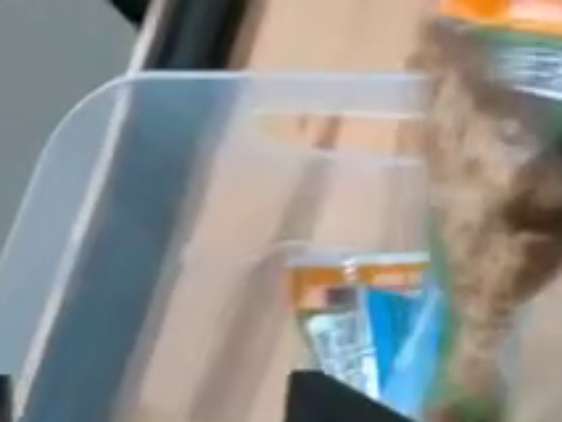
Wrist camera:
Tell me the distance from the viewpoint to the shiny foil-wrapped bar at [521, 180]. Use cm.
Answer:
14.2 centimetres, roughly.
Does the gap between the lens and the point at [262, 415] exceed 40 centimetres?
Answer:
No.
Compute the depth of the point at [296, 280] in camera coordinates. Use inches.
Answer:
Estimated at 9.5 inches.
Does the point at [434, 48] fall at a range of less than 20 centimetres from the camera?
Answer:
Yes.
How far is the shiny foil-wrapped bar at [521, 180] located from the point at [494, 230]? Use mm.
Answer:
They're about 11 millimetres apart.
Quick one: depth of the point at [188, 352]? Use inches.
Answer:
The point at [188, 352] sits about 10.0 inches away.
